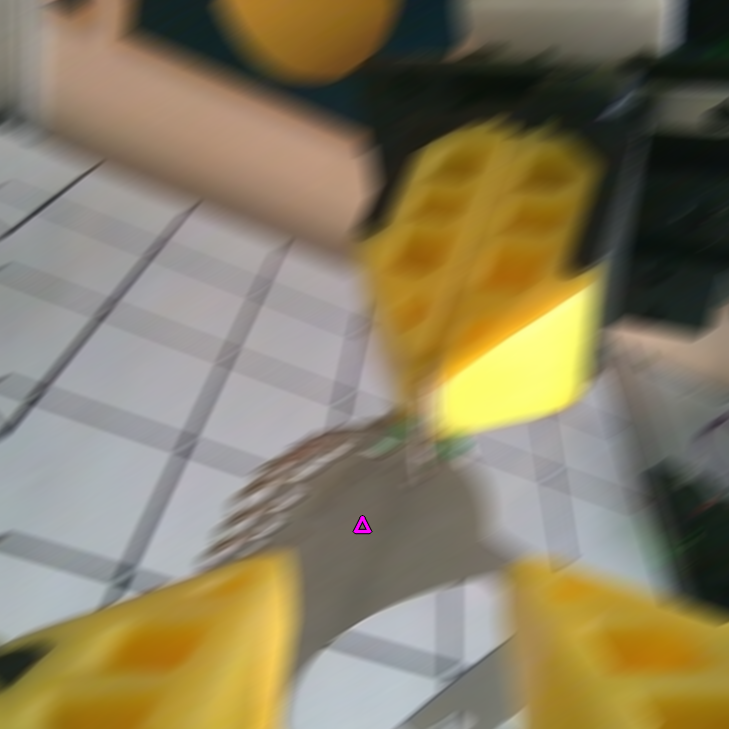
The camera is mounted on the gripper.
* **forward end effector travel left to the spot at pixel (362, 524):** 1 inch
